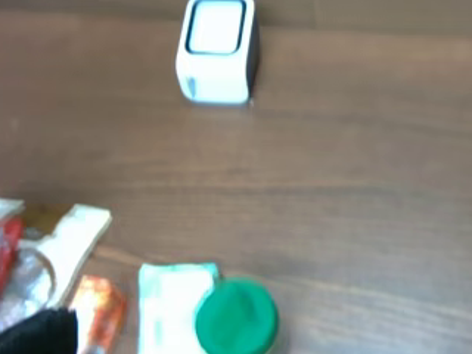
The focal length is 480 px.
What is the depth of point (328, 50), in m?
0.653
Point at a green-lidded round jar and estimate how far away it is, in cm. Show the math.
Pixel: (239, 331)
Opposite edges: (198, 340), (279, 320)
Size in pixels = sqrt((279 - 198)^2 + (340 - 320)^2) = 83 px
Real size ≈ 6.5 cm
Distance = focal length * real size / size in pixels = 480 * 6.5 / 83 = 37.6 cm
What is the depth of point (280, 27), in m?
0.691
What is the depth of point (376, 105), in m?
0.592
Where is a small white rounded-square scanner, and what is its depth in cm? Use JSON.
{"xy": [219, 43], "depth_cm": 58.0}
